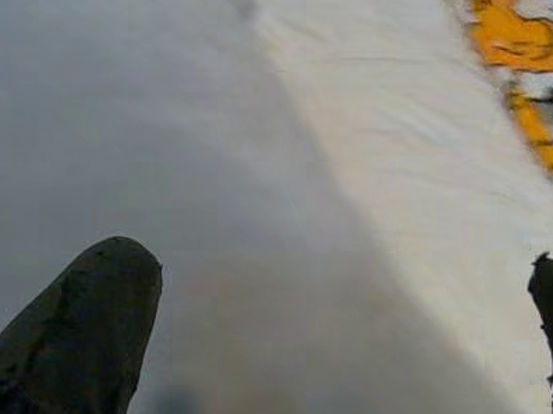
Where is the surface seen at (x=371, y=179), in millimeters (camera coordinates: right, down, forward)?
(73, -21, 433)

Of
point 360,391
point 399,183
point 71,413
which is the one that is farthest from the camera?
point 399,183

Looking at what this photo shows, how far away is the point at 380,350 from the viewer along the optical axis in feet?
0.56

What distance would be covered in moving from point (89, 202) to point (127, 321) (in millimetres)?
102

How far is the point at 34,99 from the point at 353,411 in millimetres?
159

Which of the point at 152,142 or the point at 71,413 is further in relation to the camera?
the point at 152,142

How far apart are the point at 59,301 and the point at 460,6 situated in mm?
747

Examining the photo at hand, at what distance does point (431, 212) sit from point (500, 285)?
0.254 ft

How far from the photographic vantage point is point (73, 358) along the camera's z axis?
0.07 metres

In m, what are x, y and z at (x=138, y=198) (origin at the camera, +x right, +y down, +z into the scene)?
(-0.044, -0.002, 0.185)

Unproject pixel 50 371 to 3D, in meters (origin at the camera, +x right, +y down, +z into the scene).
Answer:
(-0.026, 0.019, 0.066)

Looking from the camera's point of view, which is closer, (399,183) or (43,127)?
(43,127)

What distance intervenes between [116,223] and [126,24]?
0.439 ft

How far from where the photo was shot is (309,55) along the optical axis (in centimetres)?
60.2

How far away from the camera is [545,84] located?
549 mm

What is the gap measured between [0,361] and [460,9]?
29.51 inches

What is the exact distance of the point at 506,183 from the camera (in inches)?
17.15

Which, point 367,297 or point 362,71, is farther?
point 362,71

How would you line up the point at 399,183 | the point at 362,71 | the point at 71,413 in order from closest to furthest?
the point at 71,413, the point at 399,183, the point at 362,71

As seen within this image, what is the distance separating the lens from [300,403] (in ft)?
0.51

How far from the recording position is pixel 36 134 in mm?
201

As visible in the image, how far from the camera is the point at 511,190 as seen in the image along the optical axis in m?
0.43

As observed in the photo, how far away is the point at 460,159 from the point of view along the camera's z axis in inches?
18.09
